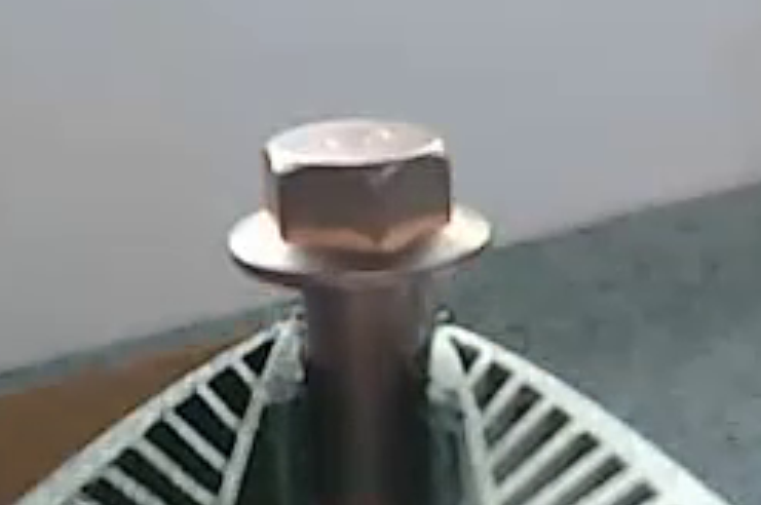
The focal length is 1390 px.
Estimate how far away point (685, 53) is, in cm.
61.4
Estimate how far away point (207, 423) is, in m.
0.118
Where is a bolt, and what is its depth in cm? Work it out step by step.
Location: (362, 192)
Edges: (266, 189), (451, 189)
Size in the image = 451 − 266 = 185 px
Physical size ≈ 1.6 cm
Depth = focal length × physical size ÷ size in the image = 1390 × 1.6 ÷ 185 = 12.0 cm
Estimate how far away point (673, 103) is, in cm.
62.1
